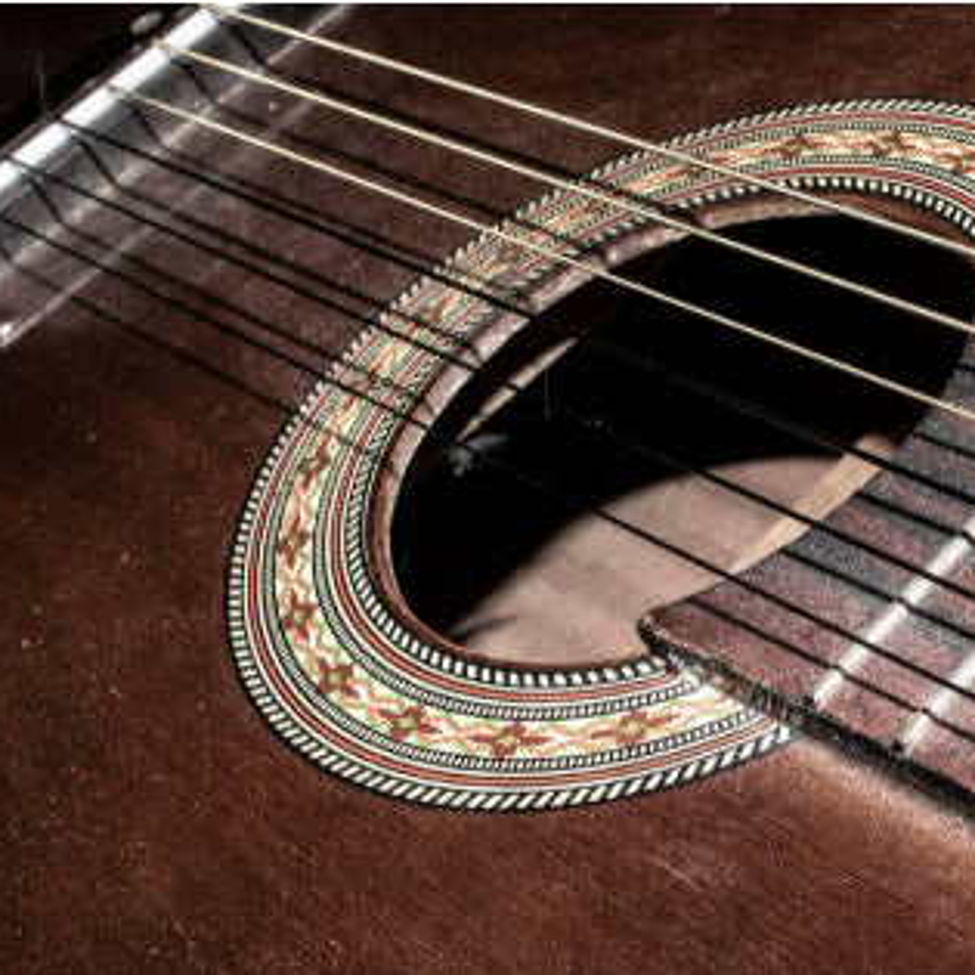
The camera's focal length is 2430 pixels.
**What's the span of the sound hole at (663, 441) along its longest direction?**
10.0 cm.

**Of the sound hole at (663, 441) and the inlaid rosette pattern at (388, 372), which lies nearer to the camera?**
The inlaid rosette pattern.

**Find the distance between the inlaid rosette pattern at (388, 372) and the sound hole at (663, 441).**
9.2 cm.

